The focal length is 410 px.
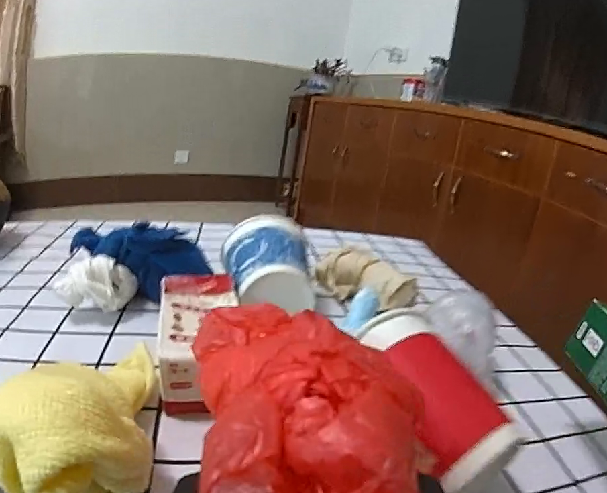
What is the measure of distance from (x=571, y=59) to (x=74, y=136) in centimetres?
257.4

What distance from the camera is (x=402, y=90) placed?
6.793ft

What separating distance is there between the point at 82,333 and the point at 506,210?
45.87 inches

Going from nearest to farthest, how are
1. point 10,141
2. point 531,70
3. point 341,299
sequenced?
point 341,299 < point 531,70 < point 10,141

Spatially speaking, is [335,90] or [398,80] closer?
[398,80]

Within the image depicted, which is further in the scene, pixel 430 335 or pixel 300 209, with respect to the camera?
pixel 300 209

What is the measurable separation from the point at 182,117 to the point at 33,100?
38.92 inches

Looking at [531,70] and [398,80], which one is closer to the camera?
[531,70]

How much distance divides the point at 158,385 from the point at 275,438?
160 millimetres

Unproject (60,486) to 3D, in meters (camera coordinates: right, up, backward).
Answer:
(-0.073, -0.066, -0.089)

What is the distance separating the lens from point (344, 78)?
8.408 feet

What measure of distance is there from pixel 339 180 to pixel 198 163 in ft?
3.549

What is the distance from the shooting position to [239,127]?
2645 mm

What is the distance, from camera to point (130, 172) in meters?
2.466

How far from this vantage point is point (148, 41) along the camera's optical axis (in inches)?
87.42

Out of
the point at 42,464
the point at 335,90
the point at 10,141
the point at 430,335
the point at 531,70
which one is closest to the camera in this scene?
the point at 42,464

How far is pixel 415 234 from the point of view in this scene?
4.934ft

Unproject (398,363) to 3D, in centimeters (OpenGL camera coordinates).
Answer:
(4.0, -4.9, -16.6)

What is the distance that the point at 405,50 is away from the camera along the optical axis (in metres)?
2.180

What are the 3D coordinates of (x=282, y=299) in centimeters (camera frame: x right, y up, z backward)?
(-1.4, -3.6, -28.0)

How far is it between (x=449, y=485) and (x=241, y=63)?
2730 mm

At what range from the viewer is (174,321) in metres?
0.226

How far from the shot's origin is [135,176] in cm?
248.3
